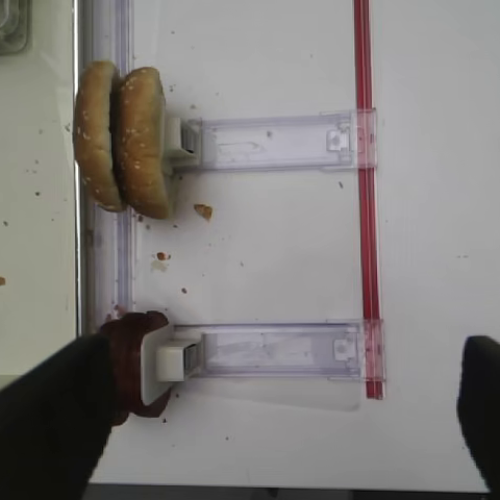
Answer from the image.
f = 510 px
**does the gripper need to shift left to line up with the torn-patch bun @ (x=100, y=80)**
Yes

**How much further along its pointing direction must the tool tip go to reach the level of the torn-patch bun @ (x=100, y=80)? Use a full sentence.**
The approach depth from the fingertips to the torn-patch bun @ (x=100, y=80) is about 6.8 in.

